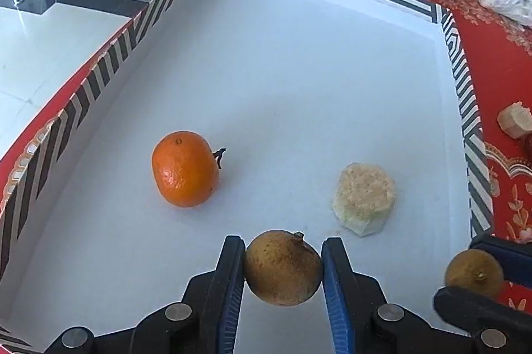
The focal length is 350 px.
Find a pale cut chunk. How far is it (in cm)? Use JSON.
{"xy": [364, 196], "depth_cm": 16.8}
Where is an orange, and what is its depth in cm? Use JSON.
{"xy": [186, 167], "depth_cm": 14.6}
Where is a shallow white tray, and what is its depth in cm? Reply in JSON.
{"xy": [465, 114], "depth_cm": 21.2}
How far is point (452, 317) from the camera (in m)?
0.105
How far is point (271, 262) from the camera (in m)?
0.107
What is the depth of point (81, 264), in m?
0.142
